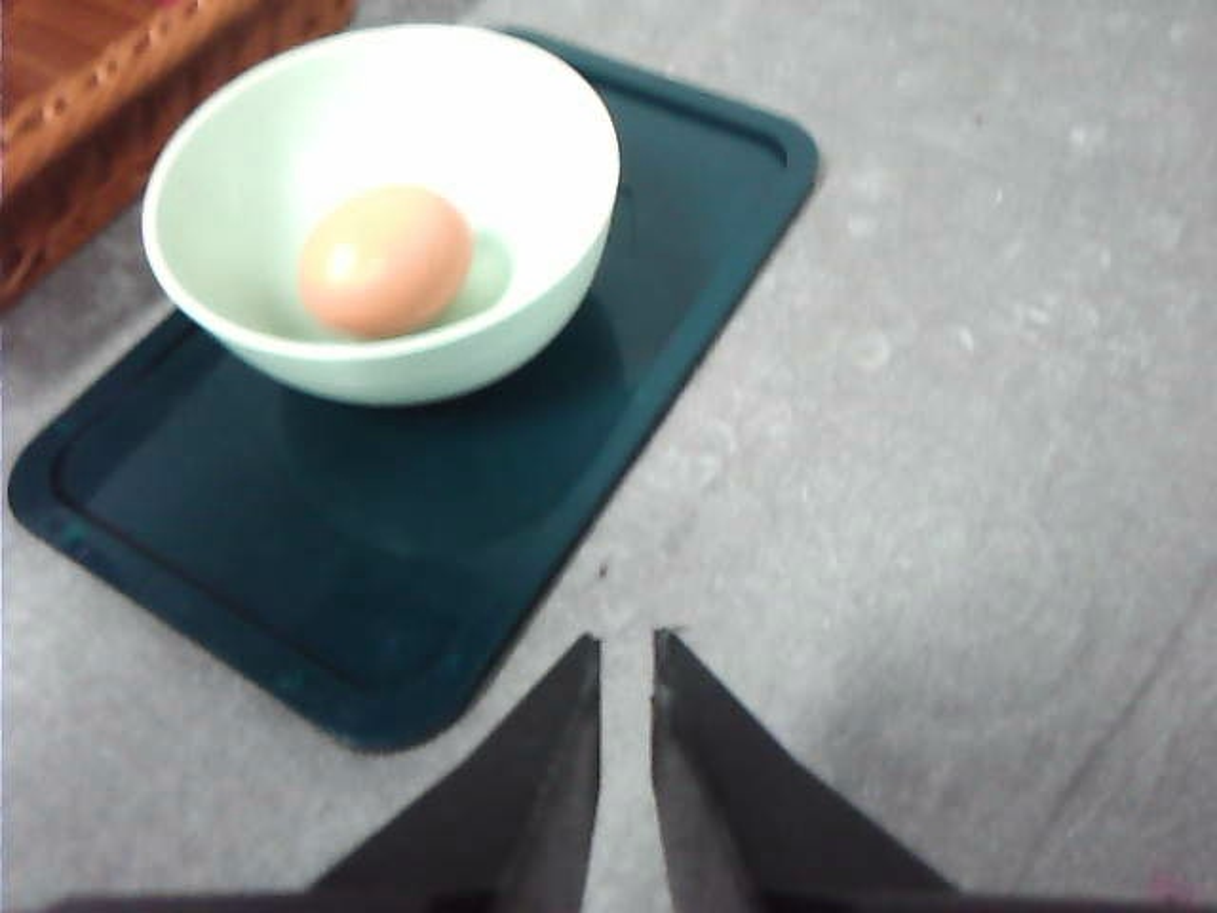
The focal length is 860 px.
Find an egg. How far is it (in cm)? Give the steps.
Position in the image: (386, 257)
Opposite edges: (299, 261), (470, 261)
Apparent size = 470 - 299 = 171 px
Actual size: about 5.0 cm
Distance from the camera = focal length * actual size / apparent size = 860 * 5.0 / 171 = 25.1 cm
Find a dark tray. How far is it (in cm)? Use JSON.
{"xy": [356, 556], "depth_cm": 24.6}
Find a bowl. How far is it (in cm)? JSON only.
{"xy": [466, 113], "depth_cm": 28.4}
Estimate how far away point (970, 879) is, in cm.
20.4
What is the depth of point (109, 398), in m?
0.274
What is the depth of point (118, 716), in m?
0.228
